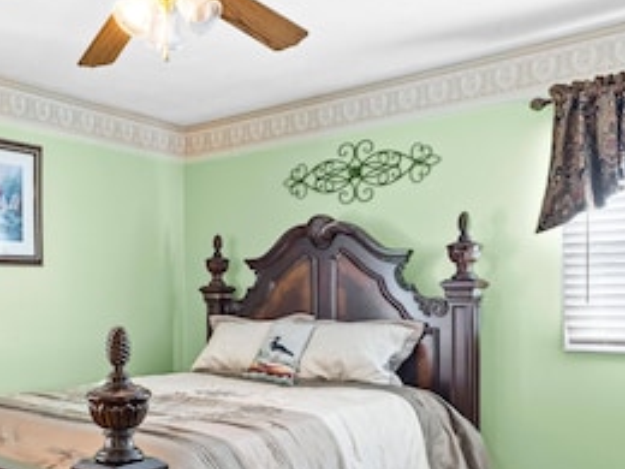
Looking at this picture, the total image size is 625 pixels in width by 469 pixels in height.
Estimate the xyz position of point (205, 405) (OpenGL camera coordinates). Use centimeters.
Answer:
(-45, -72, -271)

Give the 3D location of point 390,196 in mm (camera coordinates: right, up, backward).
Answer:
(403, 198, -4028)

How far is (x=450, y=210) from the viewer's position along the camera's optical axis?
3.85 metres

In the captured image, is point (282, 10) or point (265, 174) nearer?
point (282, 10)

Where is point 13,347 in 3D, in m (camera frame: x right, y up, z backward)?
(-1.69, -0.64, -3.51)

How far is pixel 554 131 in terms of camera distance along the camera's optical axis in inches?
141

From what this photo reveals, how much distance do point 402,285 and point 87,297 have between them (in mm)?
1884

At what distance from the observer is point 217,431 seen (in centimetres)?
218

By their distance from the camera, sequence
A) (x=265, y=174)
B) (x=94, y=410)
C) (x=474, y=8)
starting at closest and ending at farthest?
(x=94, y=410)
(x=474, y=8)
(x=265, y=174)

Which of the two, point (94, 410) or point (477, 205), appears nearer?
point (94, 410)

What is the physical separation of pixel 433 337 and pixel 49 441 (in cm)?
221

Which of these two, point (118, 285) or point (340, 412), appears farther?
point (118, 285)

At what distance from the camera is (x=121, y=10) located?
6.19 ft

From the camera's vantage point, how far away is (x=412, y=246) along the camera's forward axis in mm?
3939

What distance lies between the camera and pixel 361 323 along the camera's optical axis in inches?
147

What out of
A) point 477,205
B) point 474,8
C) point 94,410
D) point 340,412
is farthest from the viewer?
point 477,205

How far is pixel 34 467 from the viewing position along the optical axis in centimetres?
184

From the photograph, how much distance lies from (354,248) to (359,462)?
1.60 metres

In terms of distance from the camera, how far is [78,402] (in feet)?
8.72

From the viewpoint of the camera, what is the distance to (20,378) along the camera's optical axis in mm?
3535

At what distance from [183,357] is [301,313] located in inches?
44.7

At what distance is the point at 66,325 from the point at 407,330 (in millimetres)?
1978

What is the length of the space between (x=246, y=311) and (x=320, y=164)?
1.02 metres
